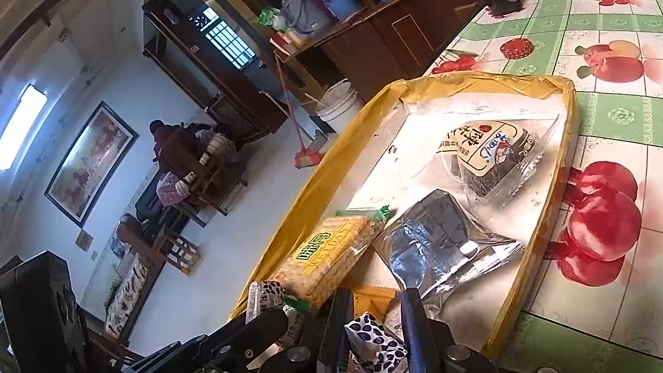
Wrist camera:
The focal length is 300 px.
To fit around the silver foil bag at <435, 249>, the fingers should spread 6.0 centimeters.
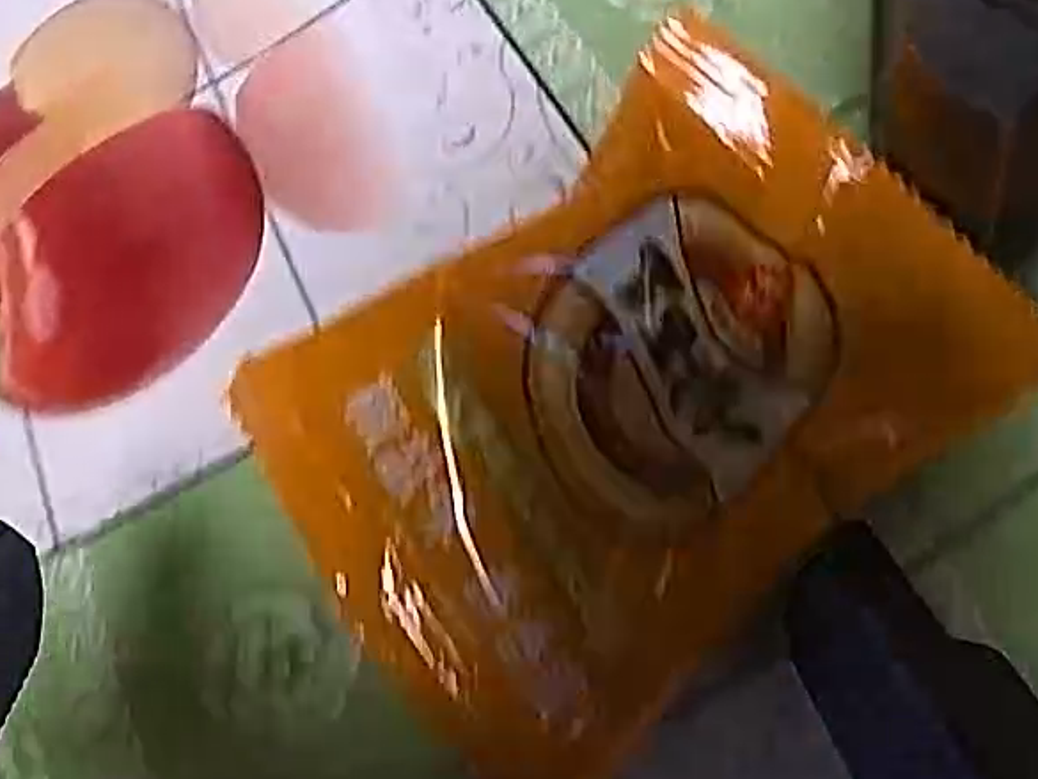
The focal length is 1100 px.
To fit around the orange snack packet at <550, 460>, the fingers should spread 4.9 centimeters.
